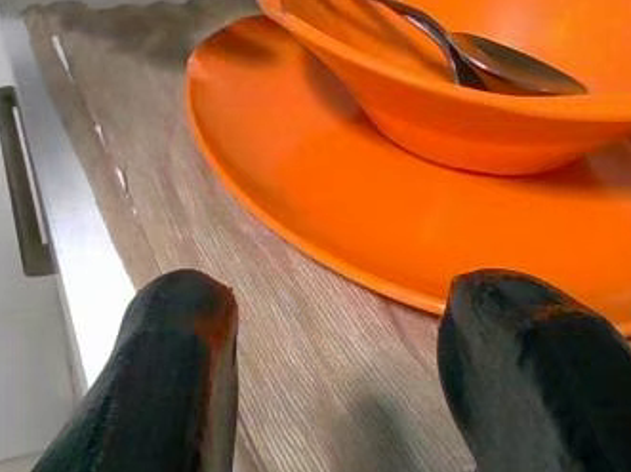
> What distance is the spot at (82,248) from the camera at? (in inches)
About 9.8 in.
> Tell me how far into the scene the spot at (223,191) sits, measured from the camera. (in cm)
About 27.0 cm.
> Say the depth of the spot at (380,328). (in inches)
About 8.2 in.
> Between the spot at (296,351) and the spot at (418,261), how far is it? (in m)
About 0.059 m.
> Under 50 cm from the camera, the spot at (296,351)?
Yes.
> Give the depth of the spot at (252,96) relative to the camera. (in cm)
About 31.0 cm.
